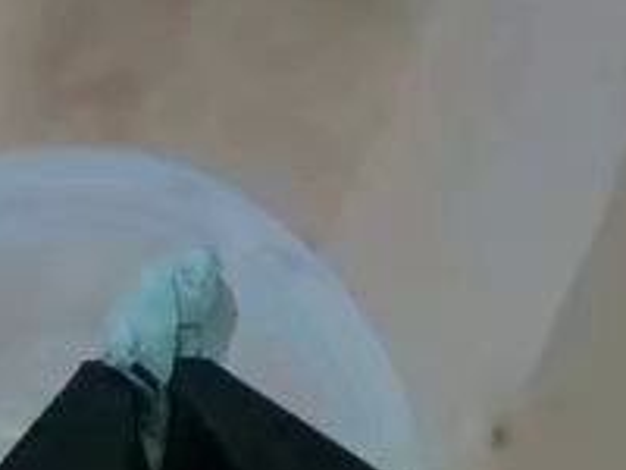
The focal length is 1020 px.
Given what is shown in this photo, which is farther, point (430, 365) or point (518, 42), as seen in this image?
point (518, 42)

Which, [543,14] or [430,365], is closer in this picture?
[430,365]

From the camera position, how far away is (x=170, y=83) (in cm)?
21.6

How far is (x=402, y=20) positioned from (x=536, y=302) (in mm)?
64

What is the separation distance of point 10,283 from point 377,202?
78 millimetres

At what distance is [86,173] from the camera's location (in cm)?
16.7

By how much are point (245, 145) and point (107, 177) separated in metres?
0.050

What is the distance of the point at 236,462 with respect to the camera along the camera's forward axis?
0.082 m

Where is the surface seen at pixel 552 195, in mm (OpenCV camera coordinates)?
(45, -8, 217)

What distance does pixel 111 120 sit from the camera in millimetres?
213

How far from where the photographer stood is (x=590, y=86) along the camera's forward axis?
0.224 m

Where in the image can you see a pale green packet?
(173,311)

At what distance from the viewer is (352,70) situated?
0.221m

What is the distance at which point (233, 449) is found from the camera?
0.085 meters

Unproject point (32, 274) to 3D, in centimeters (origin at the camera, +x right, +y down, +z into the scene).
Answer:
(-4.8, 0.7, 16.9)

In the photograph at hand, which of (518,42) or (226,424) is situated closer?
(226,424)

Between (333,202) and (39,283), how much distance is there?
0.067 meters

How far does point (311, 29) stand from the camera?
22.3cm
